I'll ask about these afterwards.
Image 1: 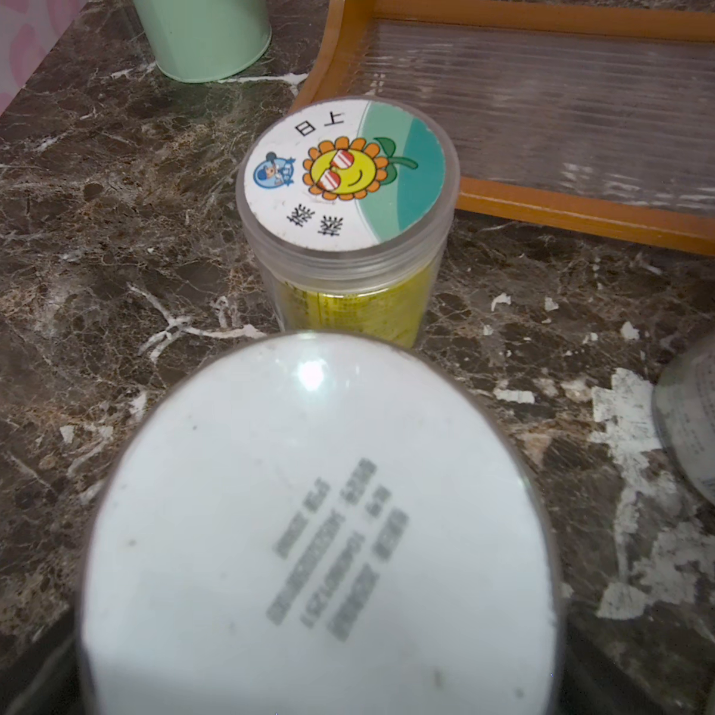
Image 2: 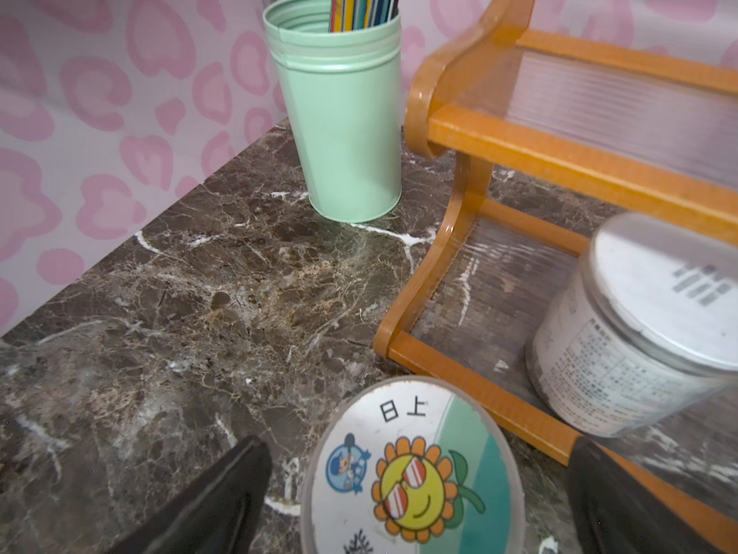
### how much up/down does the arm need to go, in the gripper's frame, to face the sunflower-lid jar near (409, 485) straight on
down: 3.0 cm

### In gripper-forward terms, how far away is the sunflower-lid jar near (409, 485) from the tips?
roughly 0.8 cm

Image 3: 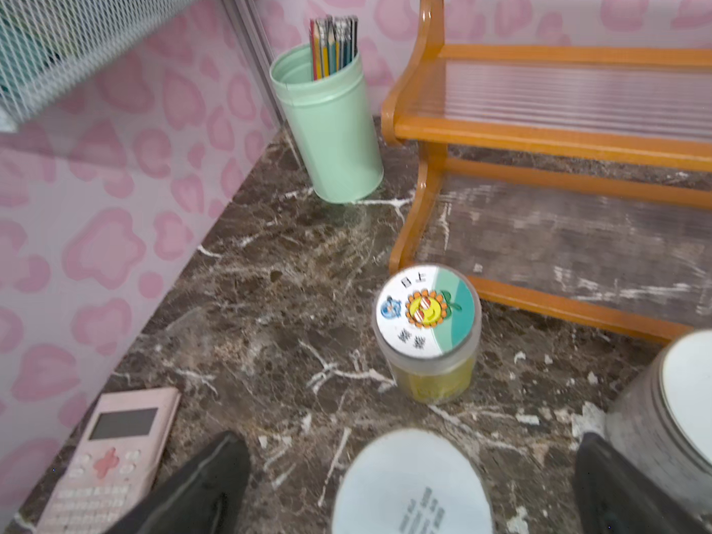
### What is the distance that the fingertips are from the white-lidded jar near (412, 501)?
roughly 9.5 cm

